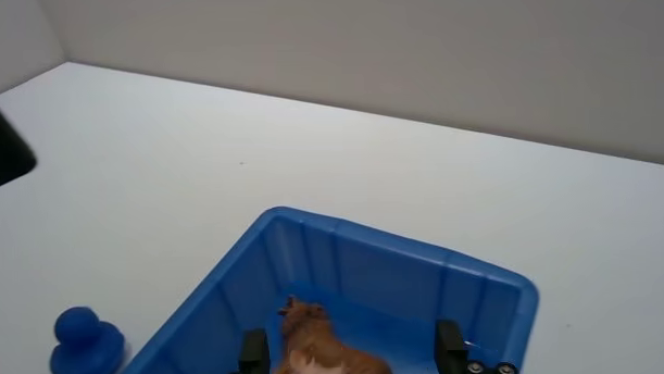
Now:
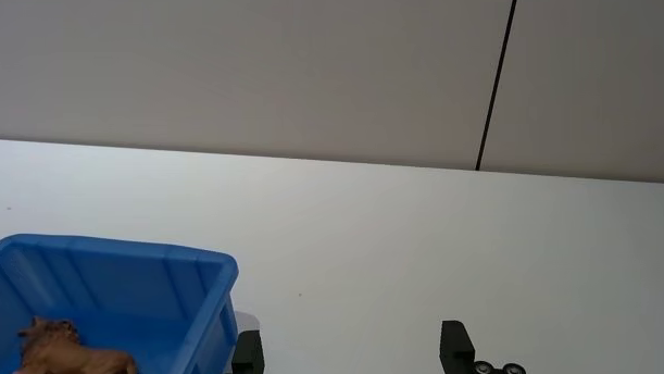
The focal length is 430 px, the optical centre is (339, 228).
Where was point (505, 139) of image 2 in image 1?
out of view
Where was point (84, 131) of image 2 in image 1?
[307, 86]
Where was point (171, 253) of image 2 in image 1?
[453, 262]
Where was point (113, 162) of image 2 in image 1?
[336, 124]
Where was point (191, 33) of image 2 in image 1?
out of view
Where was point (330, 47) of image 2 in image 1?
[646, 4]
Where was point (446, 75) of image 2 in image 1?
out of view
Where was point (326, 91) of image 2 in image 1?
[615, 64]
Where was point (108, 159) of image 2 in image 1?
[330, 119]
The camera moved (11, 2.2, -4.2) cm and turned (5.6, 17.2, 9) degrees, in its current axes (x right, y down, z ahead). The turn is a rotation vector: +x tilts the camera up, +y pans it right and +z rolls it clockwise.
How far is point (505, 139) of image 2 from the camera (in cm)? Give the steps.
Match in image 1: out of view, so can't triangulate
Depth by eye: about 47.7 cm
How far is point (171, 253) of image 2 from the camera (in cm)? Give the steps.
Match in image 1: (453, 262)
Lens distortion: small
With the camera's turn undone = (453, 262) rotated by (-5.6, -17.2, -9) degrees = (329, 295)
Shift in x = 329 - 171 = 158 px
Pixels from centre = 329 - 339 = -10 px
Depth = (focal length * move right - pixels from centre * move ahead) / shift = (430 * 11 - (-10) * (-4.2)) / 158 = (4730 - 42) / 158 = 4688 / 158 = 29.7 cm
